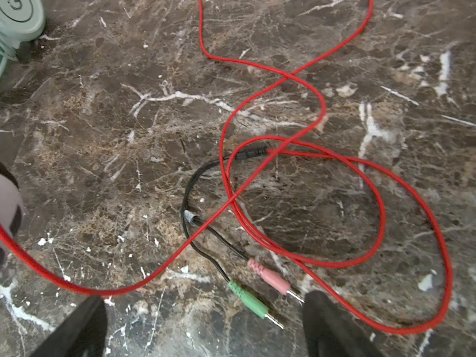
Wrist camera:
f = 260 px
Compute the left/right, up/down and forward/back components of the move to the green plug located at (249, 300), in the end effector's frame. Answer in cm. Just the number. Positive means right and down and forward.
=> [+3.5, +9.3, +6.9]
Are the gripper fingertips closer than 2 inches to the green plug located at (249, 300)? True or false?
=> false
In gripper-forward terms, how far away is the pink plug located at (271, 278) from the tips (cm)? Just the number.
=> 7.6
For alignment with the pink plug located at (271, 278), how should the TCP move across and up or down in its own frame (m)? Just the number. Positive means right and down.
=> [+0.052, +0.079]
